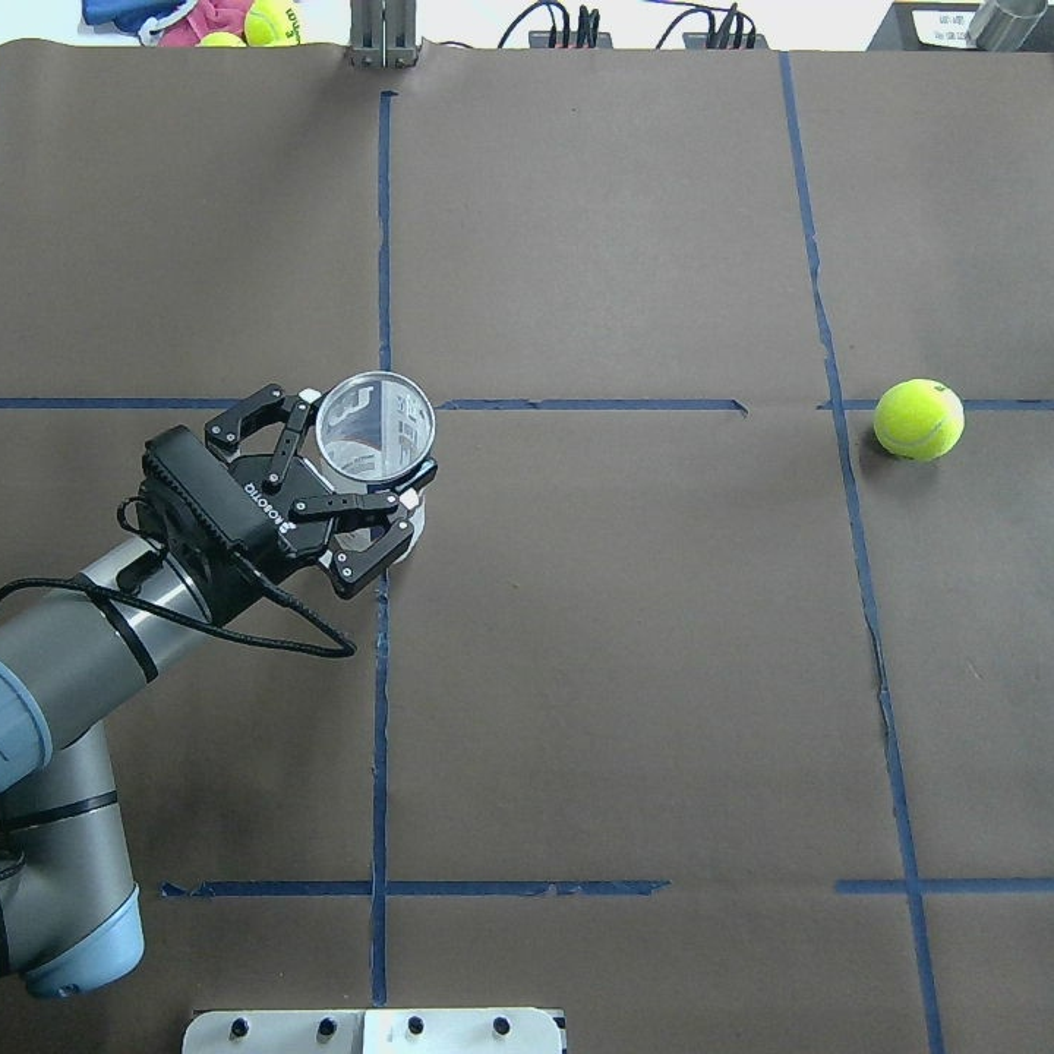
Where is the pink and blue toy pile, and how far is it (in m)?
(157, 24), 1.164 m
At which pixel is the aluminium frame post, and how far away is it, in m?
(381, 31), 0.990 m
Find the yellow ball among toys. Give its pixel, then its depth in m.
(268, 24), 1.116 m
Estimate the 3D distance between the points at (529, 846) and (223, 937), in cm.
23.3
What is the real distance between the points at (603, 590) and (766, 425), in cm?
21.5
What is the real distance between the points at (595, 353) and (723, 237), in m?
0.181
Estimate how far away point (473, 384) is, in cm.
90.2
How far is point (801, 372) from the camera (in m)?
0.908
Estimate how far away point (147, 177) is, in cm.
98.2
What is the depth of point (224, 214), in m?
0.967
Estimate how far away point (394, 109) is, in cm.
101.3
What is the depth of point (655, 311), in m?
0.934
